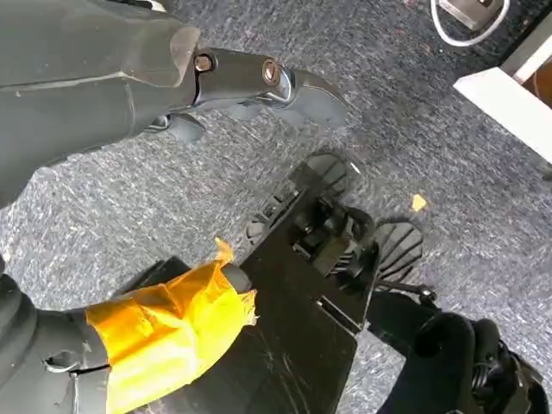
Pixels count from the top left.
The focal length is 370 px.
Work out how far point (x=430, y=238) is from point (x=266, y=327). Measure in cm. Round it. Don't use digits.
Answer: Fifty-eight centimetres.
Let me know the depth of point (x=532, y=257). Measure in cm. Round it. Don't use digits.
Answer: Seventy centimetres.
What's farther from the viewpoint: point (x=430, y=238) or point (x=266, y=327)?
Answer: Point (x=430, y=238).
